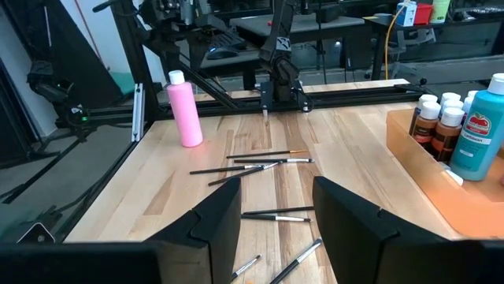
Which piece, left or right, would the blue bottle seen at <482, 135> land in if the picture were sliced top to bottom at a point between the pink bottle seen at <181, 95> and the blue bottle seen at <482, 135>?

Right.

If your gaze crosses the photo side to side and lands on the pink bottle seen at <181, 95> earlier than the blue bottle seen at <482, 135>, which edge is it heading toward, right or left?

Right.

